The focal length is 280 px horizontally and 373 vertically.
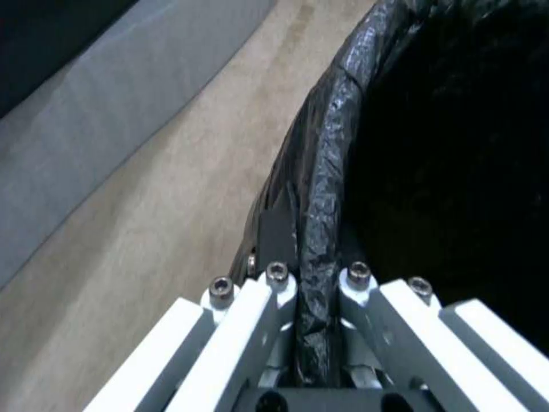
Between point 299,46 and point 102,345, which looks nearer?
point 102,345

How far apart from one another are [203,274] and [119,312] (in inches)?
4.97

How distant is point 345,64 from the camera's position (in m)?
0.115

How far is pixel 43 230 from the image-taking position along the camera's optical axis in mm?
436

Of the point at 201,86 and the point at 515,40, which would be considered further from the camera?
the point at 201,86

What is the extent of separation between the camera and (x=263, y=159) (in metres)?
0.572

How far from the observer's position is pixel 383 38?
0.121 meters

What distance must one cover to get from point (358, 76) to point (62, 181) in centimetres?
49.1

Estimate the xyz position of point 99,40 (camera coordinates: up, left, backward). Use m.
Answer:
(0.184, 0.261, -0.409)

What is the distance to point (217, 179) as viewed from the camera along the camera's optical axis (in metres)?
0.538

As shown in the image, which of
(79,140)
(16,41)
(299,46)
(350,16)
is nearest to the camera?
(16,41)

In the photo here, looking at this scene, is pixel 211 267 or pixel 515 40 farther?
pixel 211 267

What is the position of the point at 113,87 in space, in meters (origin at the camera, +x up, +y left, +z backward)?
(0.146, 0.265, -0.453)

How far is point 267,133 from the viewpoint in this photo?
1.988 feet

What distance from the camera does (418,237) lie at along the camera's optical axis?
0.233 meters

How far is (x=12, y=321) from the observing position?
39.3 cm

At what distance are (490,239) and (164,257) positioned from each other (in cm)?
42.7

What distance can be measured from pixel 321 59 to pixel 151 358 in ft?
2.540

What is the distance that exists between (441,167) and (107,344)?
437mm

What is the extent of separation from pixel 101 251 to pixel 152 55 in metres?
0.268

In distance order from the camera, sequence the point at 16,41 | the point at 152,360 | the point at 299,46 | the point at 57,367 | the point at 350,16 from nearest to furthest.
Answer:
the point at 152,360 → the point at 16,41 → the point at 57,367 → the point at 299,46 → the point at 350,16

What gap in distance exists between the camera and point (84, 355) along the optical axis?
0.380m

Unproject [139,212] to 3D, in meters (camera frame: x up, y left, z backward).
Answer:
(-0.009, 0.239, -0.490)
